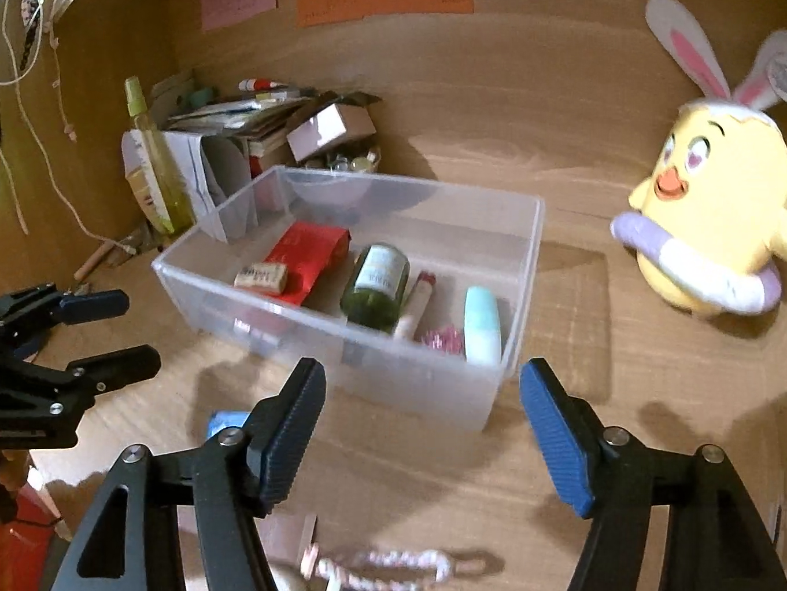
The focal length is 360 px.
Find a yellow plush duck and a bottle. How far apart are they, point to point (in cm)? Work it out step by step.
Yellow plush duck: pixel (708, 227), depth ≈ 18.2 cm
Bottle: pixel (373, 292), depth ≈ 23.0 cm
Difference in the image plane ≈ 22.9 cm
Depth difference = 23.0 - 18.2 = 4.8 cm
Straight-line distance = √(difference in the image plane² + depth difference²) = √(22.9² + 4.8²) = 23.4 cm
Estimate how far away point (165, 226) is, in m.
0.35
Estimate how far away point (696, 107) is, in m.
0.19
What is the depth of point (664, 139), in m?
0.28
